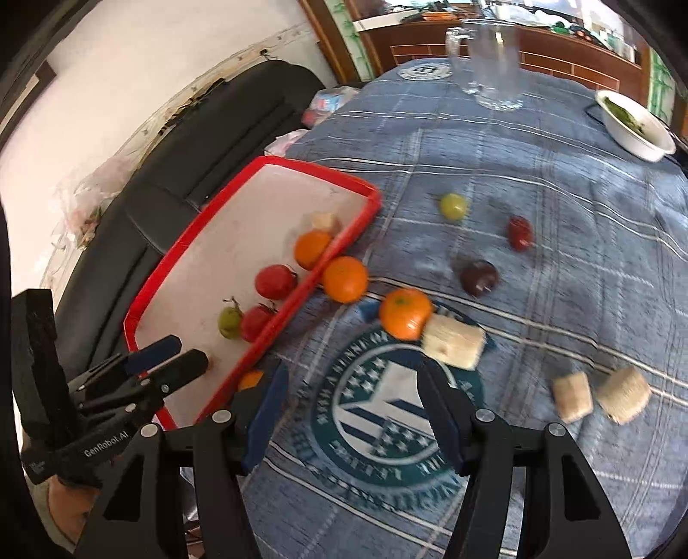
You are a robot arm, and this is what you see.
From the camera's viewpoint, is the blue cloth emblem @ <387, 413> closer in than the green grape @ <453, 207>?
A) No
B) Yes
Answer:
B
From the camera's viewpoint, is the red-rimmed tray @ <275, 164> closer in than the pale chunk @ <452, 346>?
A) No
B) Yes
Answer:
A
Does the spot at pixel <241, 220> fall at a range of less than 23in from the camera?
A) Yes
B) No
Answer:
A
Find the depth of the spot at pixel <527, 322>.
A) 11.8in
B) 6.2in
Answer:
B
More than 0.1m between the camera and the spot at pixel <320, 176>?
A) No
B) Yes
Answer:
B
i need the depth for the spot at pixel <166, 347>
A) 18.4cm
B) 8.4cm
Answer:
A
